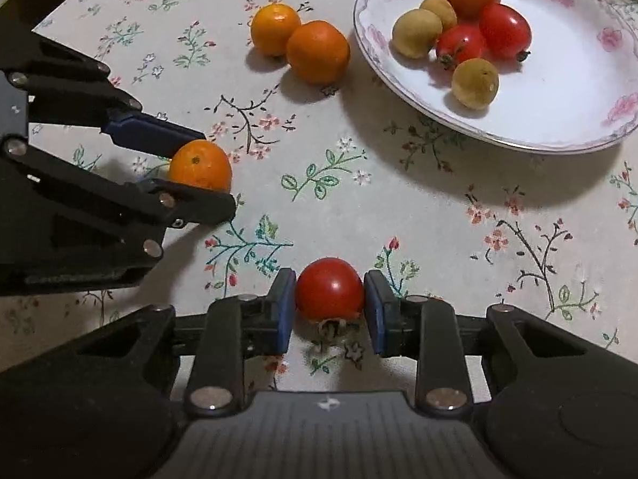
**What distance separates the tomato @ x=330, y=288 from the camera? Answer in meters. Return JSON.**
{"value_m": 0.131}

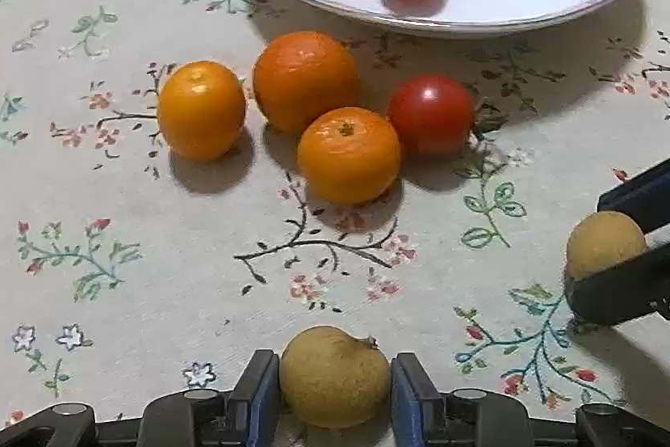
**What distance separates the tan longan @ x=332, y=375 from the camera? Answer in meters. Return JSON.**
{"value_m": 0.146}

